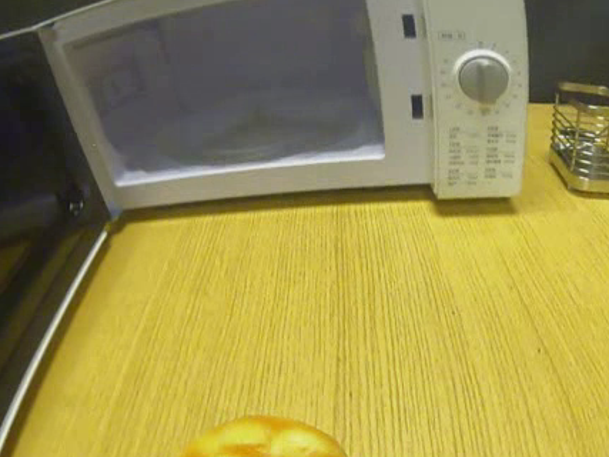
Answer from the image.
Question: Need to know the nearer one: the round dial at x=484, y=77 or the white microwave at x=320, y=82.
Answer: The round dial.

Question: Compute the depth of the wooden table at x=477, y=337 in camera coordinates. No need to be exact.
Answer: Approximately 26 cm.

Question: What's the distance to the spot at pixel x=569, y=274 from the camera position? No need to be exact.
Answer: Approximately 30 cm.

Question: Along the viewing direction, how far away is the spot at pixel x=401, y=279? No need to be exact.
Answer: Approximately 32 cm.

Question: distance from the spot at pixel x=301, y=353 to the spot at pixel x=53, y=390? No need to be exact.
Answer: Approximately 17 cm.

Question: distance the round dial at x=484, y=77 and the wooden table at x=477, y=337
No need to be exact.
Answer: Approximately 20 cm.

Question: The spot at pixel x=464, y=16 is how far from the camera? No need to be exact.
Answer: Approximately 28 cm.

